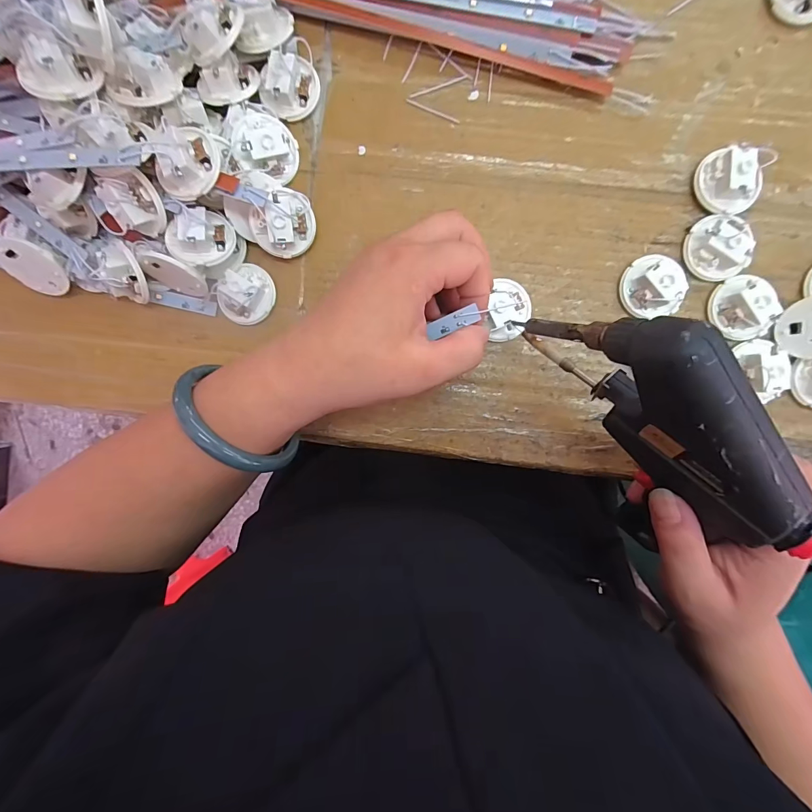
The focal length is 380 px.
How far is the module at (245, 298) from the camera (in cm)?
24.6
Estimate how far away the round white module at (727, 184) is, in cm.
22.6
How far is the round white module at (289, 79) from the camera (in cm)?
23.7
